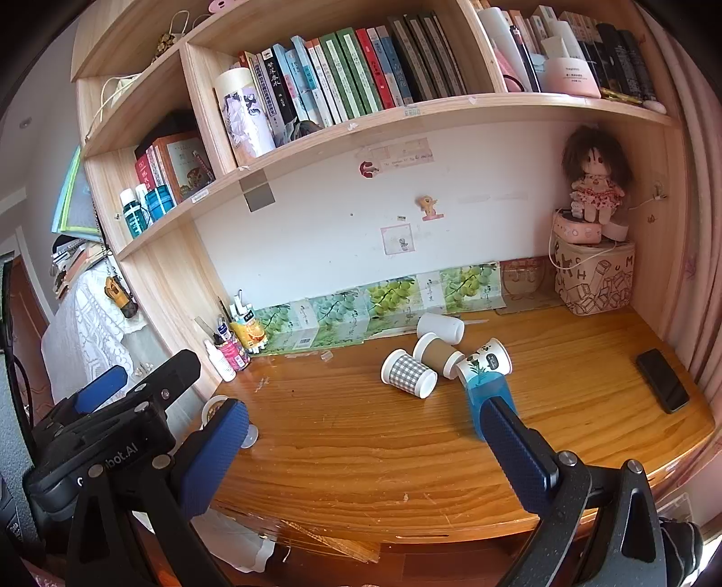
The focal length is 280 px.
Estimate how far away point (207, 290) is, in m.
0.73
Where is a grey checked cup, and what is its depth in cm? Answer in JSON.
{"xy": [409, 374], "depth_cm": 47.6}
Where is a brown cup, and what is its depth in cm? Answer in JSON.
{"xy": [440, 356], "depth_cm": 49.3}
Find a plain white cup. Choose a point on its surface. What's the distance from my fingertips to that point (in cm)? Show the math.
Where the fingertips would meet: at (367, 396), depth ~ 12.9 cm
Plain white cup: at (440, 327), depth ~ 57.1 cm
Forward = object depth - fingertip depth = 57.1 - 12.9 = 44.2 cm
Right of the fingertips ~ 15.6 cm
Down from the fingertips ~ -1.9 cm
Total distance = sqrt(forward**2 + right**2 + down**2) = sqrt(44.2**2 + 15.6**2 + (-1.9)**2) = 46.9 cm
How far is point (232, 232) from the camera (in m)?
0.70
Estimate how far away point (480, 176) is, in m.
0.53
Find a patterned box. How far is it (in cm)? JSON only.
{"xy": [594, 277], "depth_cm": 45.5}
